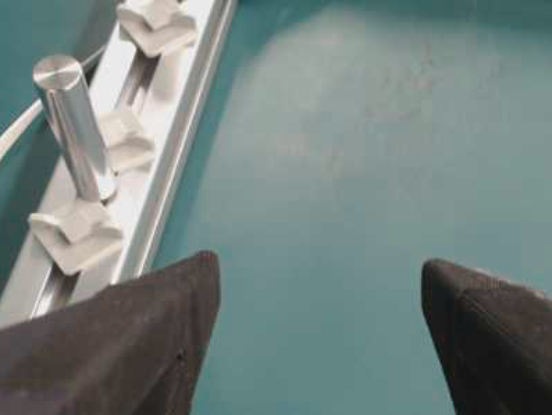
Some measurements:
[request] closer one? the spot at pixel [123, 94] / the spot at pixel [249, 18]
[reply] The spot at pixel [123, 94] is the nearer one.
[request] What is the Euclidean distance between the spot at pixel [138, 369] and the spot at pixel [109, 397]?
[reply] Estimated: 1.3 cm.
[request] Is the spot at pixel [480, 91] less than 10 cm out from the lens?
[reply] no
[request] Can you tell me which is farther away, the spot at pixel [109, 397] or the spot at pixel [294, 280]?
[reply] Looks like the spot at pixel [294, 280].
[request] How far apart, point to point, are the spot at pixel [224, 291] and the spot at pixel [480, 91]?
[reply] It comes to 12.3 cm.
